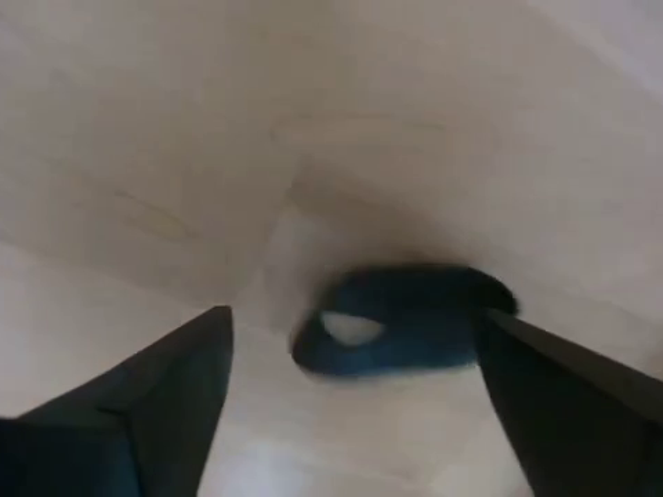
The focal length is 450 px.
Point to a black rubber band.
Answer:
(404, 340)

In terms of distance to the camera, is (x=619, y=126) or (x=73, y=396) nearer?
(x=73, y=396)

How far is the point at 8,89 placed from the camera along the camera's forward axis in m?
0.086

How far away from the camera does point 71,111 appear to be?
9.0 cm

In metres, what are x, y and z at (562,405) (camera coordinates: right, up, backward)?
(0.039, -0.026, -0.076)

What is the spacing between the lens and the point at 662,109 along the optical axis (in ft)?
0.355

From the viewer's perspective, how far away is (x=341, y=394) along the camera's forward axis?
0.135 meters

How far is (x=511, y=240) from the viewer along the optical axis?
119mm

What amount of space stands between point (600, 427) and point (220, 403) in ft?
0.228

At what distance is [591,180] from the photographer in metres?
0.114

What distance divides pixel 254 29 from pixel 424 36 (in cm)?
3.5

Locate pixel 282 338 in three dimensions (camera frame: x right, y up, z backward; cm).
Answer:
(-1.4, -2.5, -12.3)

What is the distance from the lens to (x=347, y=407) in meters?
0.138

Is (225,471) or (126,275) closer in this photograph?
(126,275)

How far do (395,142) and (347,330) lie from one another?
51 mm

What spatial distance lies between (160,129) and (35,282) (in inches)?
1.97

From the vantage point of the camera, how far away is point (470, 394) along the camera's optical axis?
0.469 ft
